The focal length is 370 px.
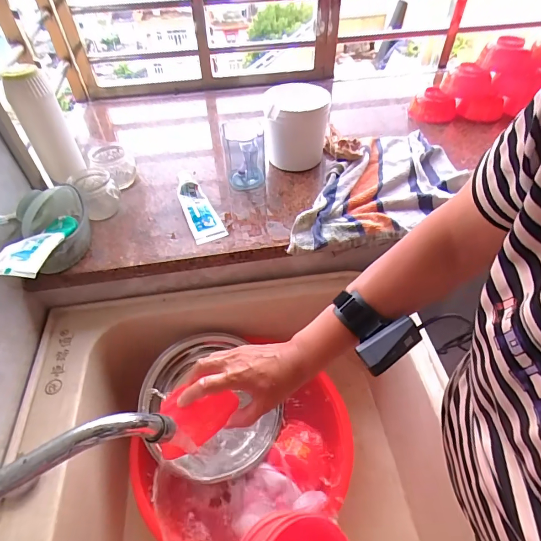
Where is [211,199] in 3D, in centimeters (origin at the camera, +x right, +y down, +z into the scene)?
(-10.7, -12.8, 66.6)

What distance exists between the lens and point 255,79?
0.97 metres

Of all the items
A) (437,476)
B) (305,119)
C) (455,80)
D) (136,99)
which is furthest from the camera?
(136,99)

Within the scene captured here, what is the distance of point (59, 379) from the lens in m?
0.52

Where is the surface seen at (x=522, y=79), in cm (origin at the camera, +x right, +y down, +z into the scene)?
(58.1, -43.9, 84.6)

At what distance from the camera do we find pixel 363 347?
0.40m

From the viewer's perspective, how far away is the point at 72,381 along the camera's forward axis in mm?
511

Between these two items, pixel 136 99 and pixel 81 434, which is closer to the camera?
pixel 81 434

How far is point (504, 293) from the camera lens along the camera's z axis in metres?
0.26

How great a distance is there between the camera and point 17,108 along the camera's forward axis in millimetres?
542

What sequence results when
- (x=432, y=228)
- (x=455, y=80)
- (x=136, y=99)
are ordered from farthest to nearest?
(x=136, y=99) > (x=455, y=80) > (x=432, y=228)

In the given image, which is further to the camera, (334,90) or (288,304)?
(334,90)

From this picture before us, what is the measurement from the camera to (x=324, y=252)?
614mm

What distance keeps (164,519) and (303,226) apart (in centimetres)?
46.7

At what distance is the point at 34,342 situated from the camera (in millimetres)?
575

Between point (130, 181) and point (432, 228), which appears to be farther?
point (130, 181)

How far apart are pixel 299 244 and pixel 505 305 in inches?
14.13

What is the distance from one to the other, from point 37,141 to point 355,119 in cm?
83.8

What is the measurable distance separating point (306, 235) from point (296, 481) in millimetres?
372

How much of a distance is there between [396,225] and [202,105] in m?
0.65

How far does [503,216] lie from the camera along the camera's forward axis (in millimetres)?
288

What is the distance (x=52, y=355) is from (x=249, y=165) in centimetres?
43.6

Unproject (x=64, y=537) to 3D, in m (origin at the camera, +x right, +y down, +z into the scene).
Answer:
(-0.240, 0.311, 0.428)
